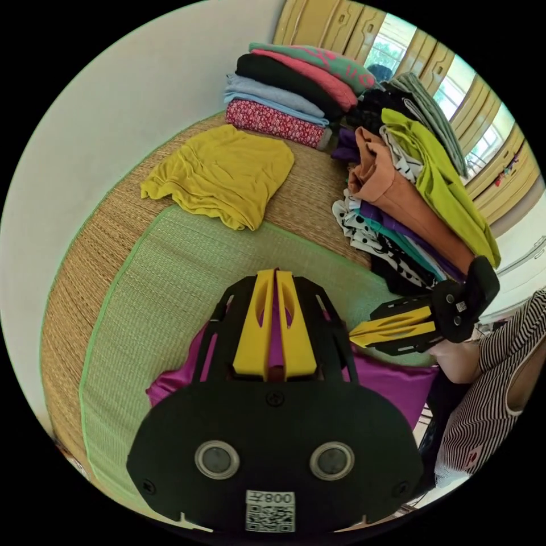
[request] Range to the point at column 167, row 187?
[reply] 28.7 centimetres.
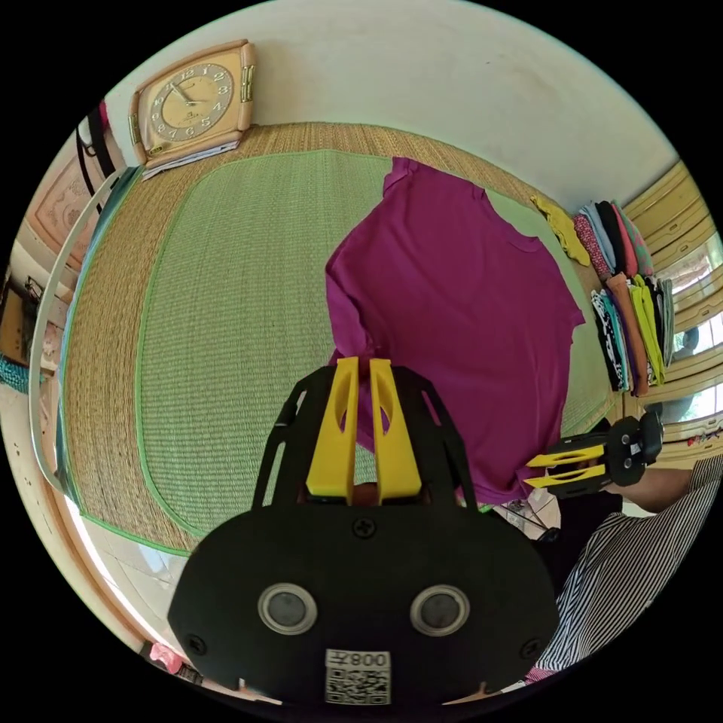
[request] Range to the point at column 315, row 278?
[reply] 31.7 centimetres.
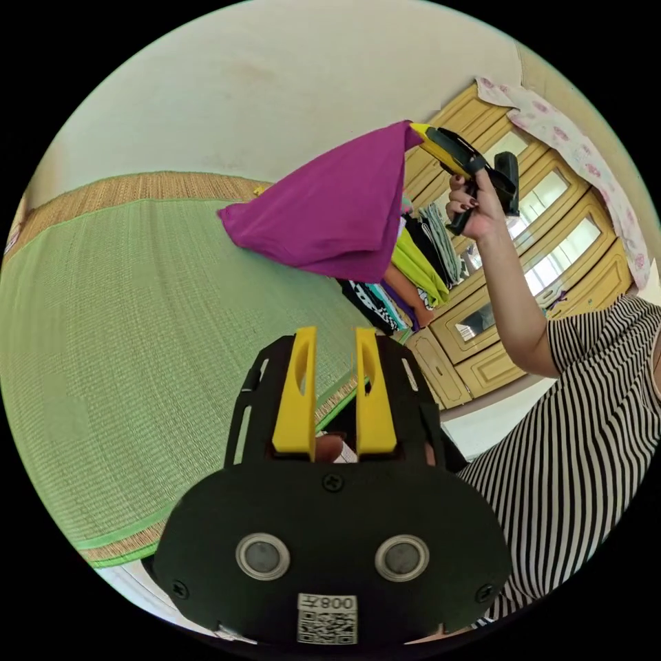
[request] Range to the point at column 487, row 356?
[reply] 132.7 centimetres.
